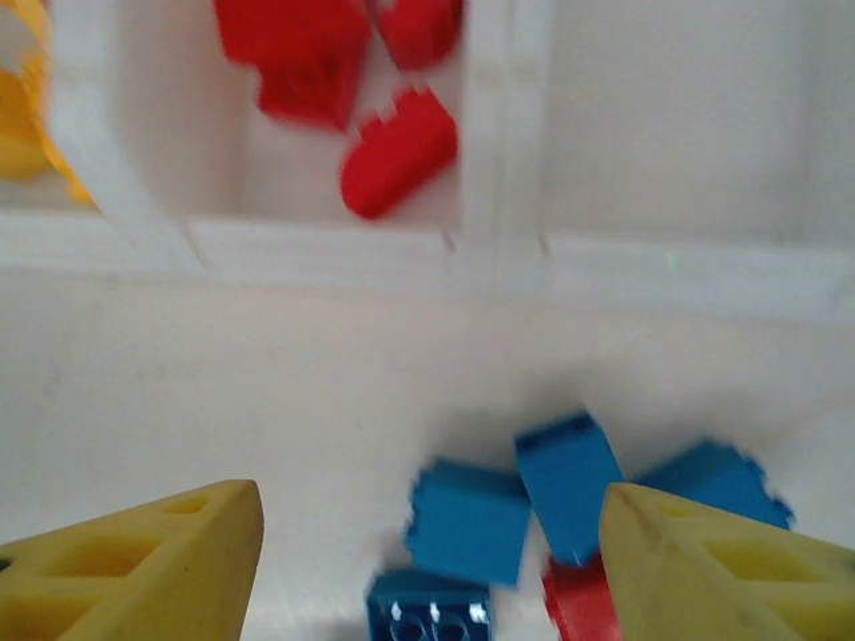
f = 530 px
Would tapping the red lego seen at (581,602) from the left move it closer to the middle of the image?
no
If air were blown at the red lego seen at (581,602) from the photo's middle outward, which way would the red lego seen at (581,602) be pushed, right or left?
right
